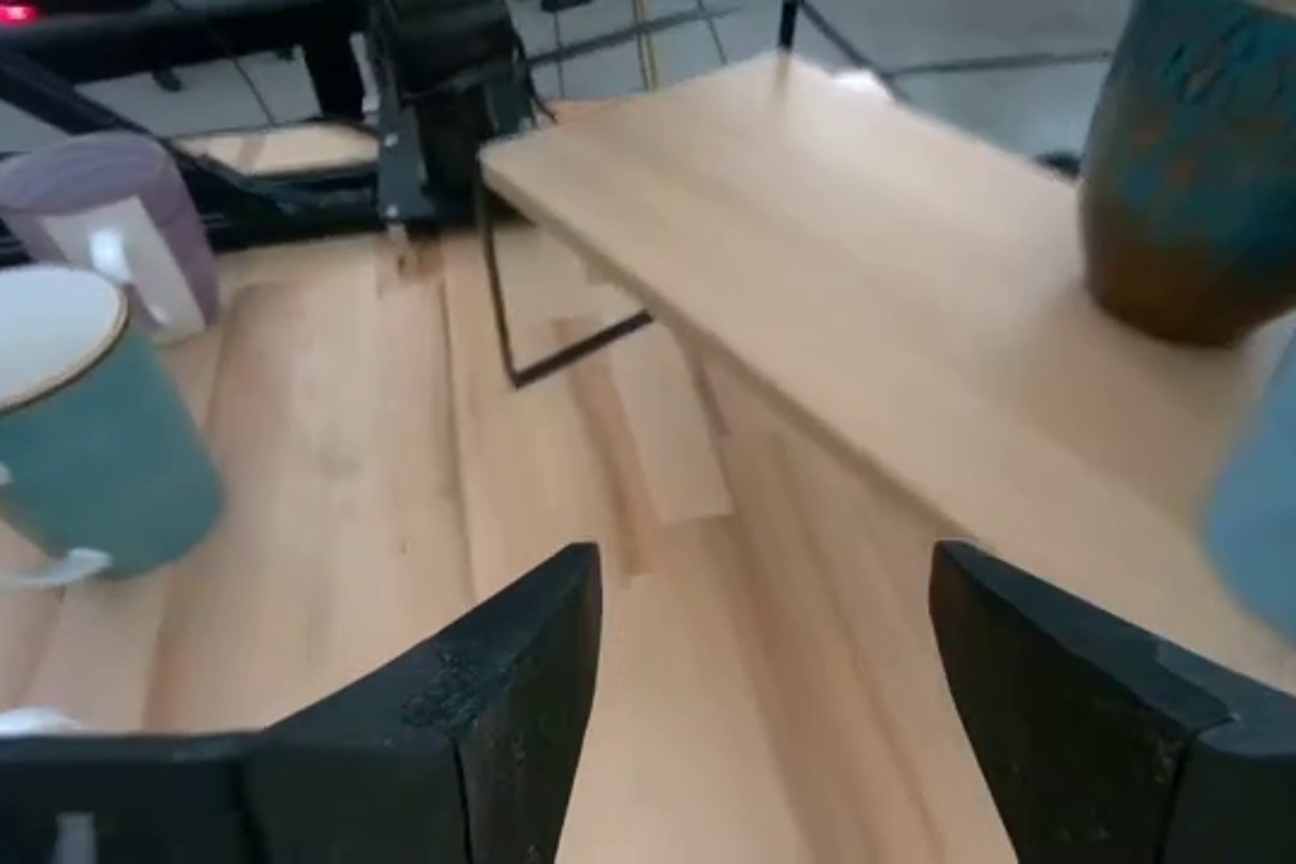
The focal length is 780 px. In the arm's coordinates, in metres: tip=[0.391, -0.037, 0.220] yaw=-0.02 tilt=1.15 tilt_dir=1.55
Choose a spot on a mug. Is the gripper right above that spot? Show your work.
Mug: pixel (70, 440)
Going straight down, the gripper lands: below the picture
Error right in the picture ≈ -0.258 m
Error up in the picture ≈ 0.150 m
Picture right, in the arm's axes = (cos(yaw), sin(yaw)) = (cos(-0.02), sin(-0.02)) = (1.000, -0.020)
Picture up, in the arm's axes = (-sin(yaw), cos(yaw)) = (0.020, 1.000)
Move = error right × picture right + error up × picture up = -0.258 × (1.000, -0.020) + 0.150 × (0.020, 1.000) = (-0.255, 0.155) m
Target = tip + move = (0.391, -0.037) + (-0.255, 0.155) = (0.136, 0.118) m
Length of the move = √((-0.255)² + 0.155²) = 0.298 m
Lined up (within 0.02 m)? 0.298 ≥ 0.02, so no
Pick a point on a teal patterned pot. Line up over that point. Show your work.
Teal patterned pot: pixel (1275, 97)
Going straight down, the gripper lands: below the picture
Error right in the picture ≈ 0.135 m
Error up in the picture ≈ 0.137 m
Picture right, in the arm's axes = (cos(yaw), sin(yaw)) = (cos(-0.02), sin(-0.02)) = (1.000, -0.020)
Picture up, in the arm's axes = (-sin(yaw), cos(yaw)) = (0.020, 1.000)
Move = error right × picture right + error up × picture up = 0.135 × (1.000, -0.020) + 0.137 × (0.020, 1.000) = (0.138, 0.134) m
Target = tip + move = (0.391, -0.037) + (0.138, 0.134) = (0.529, 0.097) m
Length of the move = √(0.138² + 0.134²) = 0.192 m
Lined up already (within 0.02 m)? 0.192 ≥ 0.02, so no
